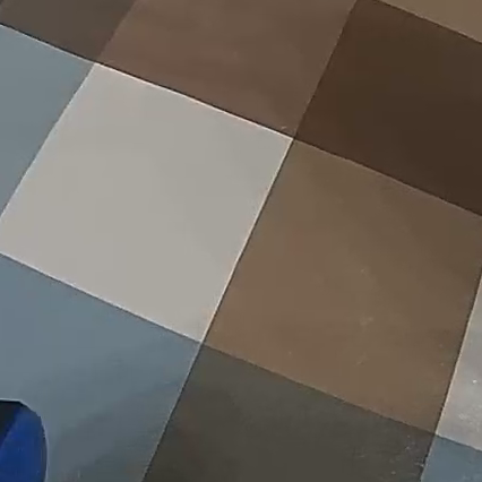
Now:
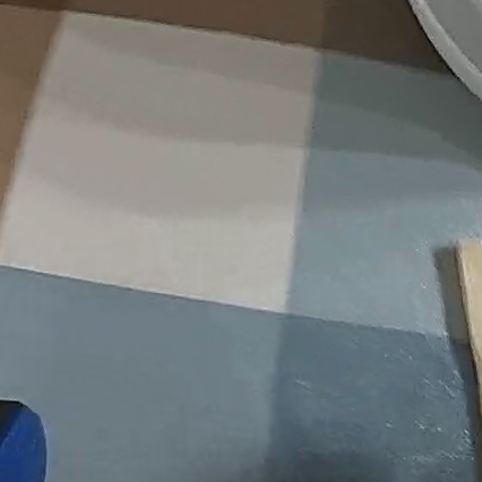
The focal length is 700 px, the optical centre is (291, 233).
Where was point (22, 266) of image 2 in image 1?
[452, 438]
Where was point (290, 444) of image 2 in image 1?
out of view
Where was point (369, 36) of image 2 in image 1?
out of view
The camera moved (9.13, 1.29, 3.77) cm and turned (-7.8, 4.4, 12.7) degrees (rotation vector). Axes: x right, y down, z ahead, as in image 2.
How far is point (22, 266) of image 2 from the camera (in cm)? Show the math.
Match in image 1: (452, 438)
Lens distortion: too large to triangulate
Depth ~ 13.8 cm
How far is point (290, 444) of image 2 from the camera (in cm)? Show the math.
Match in image 1: out of view, so can't triangulate
Depth ~ 13.5 cm
